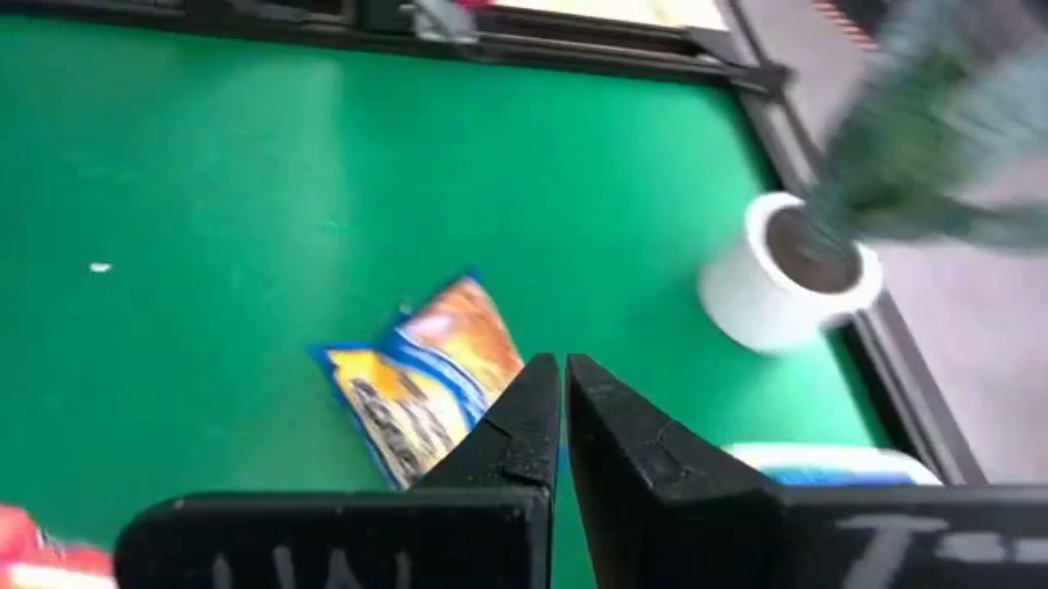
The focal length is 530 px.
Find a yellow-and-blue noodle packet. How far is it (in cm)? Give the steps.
Pixel: (420, 383)
Endpoints: (356, 422), (510, 338)
Size in the image = √((510 − 356)² + (422 − 338)²) = 175 px
True size ≈ 11.2 cm
Distance = focal length × true size ÷ size in the image = 530 × 11.2 ÷ 175 = 33.9 cm
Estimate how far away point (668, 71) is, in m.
0.56
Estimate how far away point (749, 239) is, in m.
0.36
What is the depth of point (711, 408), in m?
0.37
